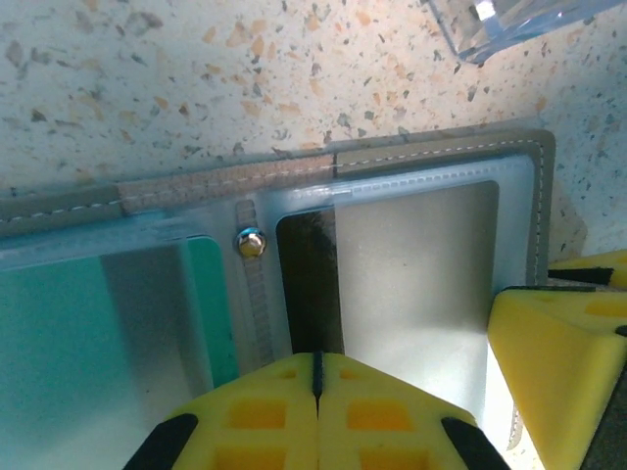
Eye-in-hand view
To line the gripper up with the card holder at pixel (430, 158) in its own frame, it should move 0.026m to the right and 0.048m up.
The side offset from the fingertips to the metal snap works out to 0.014m to the left.
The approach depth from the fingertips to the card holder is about 0.023m.
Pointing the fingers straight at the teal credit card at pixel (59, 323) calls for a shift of 0.050m to the left and 0.024m up.
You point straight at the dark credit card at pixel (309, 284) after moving 0.002m to the left and 0.023m up.
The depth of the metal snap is 0.080m.
